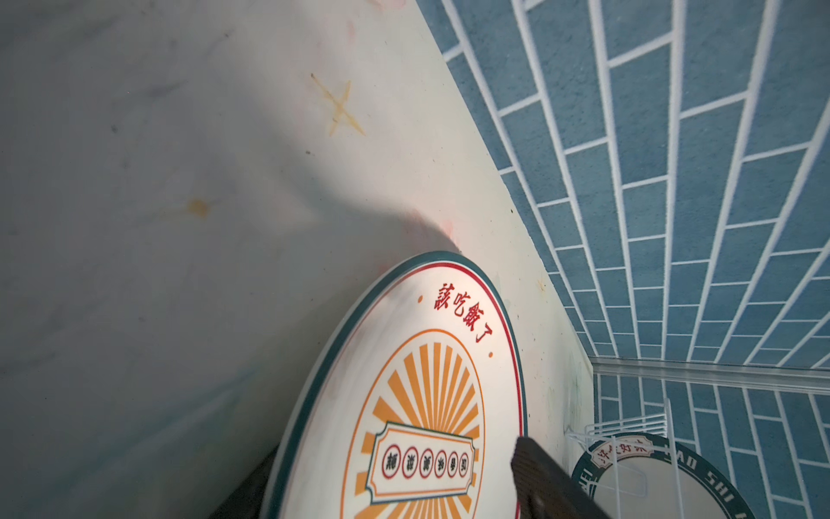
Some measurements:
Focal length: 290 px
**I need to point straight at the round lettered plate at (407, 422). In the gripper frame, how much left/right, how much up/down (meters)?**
right by 0.003 meters and down by 0.032 meters

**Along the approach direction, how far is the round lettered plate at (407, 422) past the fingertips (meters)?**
0.037 meters

